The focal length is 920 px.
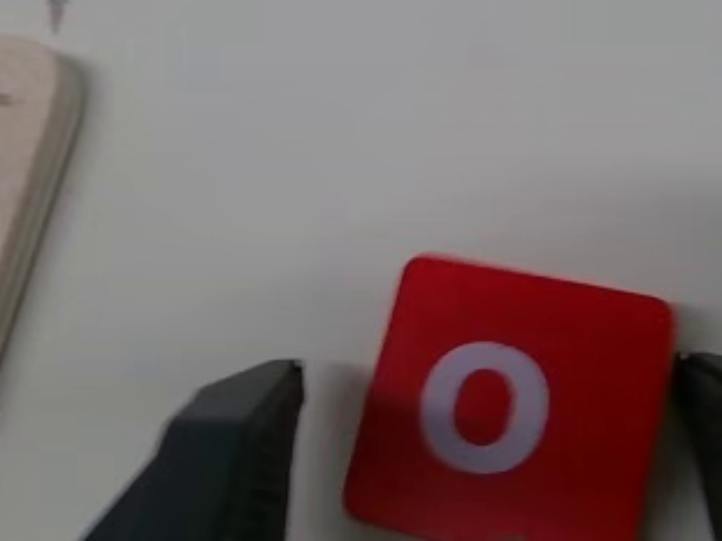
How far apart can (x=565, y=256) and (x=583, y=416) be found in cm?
2.4

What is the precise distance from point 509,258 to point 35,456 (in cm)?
6.8

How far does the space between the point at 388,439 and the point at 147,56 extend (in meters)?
0.070

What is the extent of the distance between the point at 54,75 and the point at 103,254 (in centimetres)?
2.7

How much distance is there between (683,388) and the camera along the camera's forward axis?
0.103 meters

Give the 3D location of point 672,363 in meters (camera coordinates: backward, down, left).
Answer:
(-0.107, 0.011, -0.037)

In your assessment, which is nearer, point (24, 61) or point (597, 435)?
point (597, 435)

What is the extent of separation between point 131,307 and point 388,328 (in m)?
0.039

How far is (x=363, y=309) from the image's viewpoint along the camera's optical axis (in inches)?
4.65

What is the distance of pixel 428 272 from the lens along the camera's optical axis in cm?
10.8

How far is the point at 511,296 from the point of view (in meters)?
0.105

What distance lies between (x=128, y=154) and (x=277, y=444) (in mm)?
60

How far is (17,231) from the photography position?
12.9cm

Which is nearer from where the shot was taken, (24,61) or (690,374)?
(690,374)

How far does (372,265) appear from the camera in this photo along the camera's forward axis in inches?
4.71

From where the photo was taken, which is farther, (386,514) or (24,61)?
(24,61)

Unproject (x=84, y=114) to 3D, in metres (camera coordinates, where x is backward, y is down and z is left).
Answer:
(-0.136, -0.023, 0.040)

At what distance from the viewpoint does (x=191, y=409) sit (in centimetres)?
8.9

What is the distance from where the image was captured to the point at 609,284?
11.3 cm

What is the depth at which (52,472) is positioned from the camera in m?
0.122

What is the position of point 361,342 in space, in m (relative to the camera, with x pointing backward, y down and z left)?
(-0.117, 0.009, 0.000)
